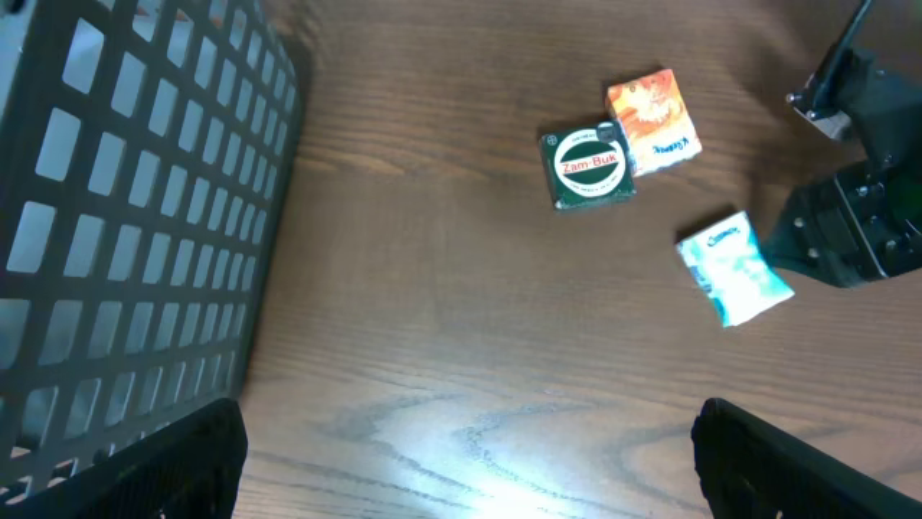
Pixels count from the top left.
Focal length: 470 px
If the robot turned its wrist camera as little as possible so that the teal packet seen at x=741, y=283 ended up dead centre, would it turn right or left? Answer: Right.
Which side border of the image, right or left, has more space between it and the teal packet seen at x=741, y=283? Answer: Left.
